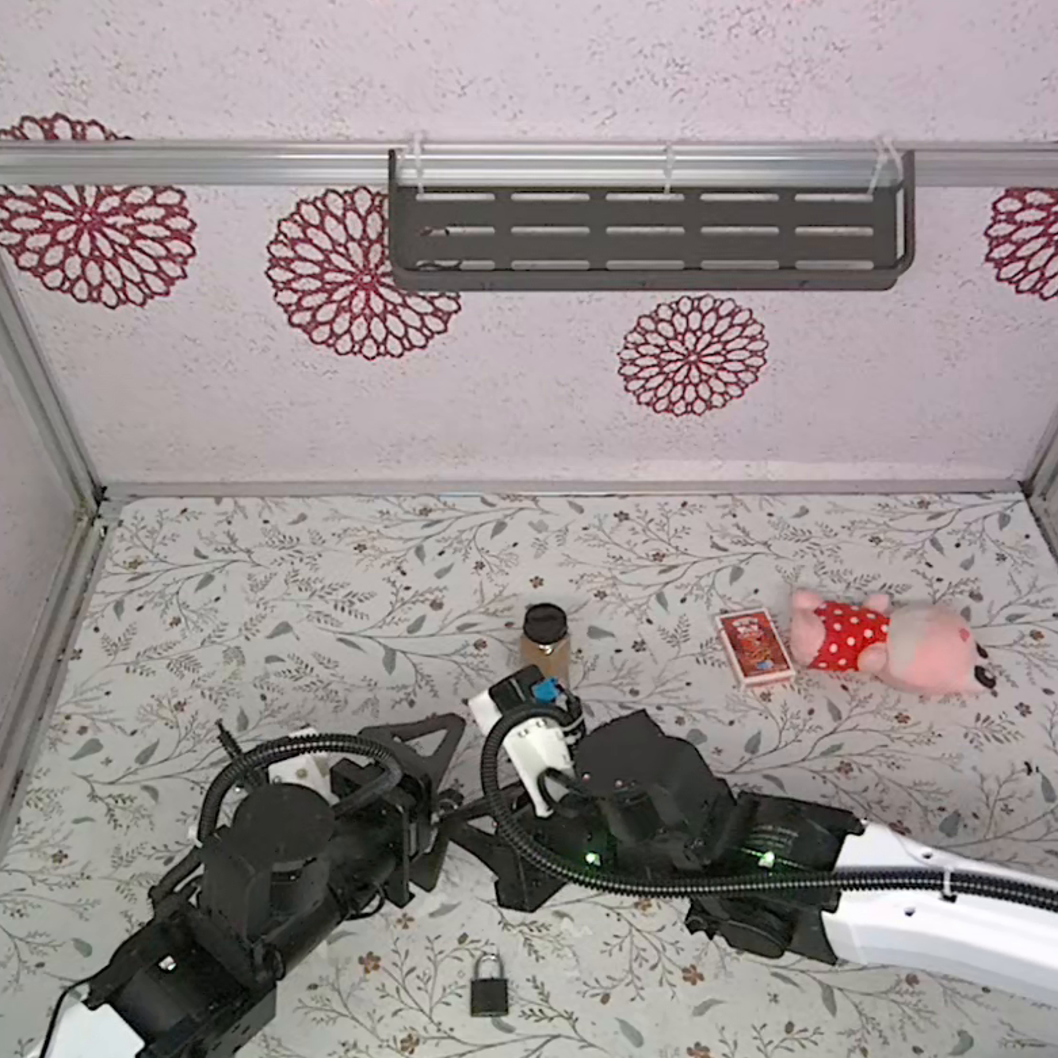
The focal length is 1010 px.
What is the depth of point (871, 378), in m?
1.168
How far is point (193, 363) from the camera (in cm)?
113.6
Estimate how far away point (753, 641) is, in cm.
107.0
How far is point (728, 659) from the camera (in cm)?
106.8
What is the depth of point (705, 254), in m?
0.952
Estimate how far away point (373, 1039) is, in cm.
83.2
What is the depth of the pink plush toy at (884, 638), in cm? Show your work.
Physical span ≈ 18.7 cm
Opposite edges: (790, 621), (978, 656)
Span in pixels = √((978 - 790)² + (656 - 621)²) = 191 px
Depth = focal length × physical span / span in pixels = 1010 × 18.7 / 191 = 98.9 cm
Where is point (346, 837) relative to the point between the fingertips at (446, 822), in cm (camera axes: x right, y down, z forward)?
-5.9, -0.9, -7.8
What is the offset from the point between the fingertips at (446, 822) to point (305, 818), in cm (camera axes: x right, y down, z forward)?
-6.8, -3.9, -15.6
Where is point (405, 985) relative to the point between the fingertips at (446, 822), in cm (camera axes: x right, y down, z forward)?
-4.4, 16.9, 13.0
